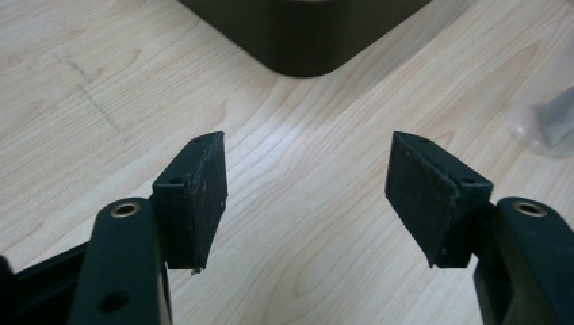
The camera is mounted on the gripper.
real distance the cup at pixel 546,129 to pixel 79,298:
26.7 cm
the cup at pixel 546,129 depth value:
20.1 cm
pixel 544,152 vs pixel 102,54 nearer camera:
Pixel 544,152
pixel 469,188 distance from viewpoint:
7.3 cm
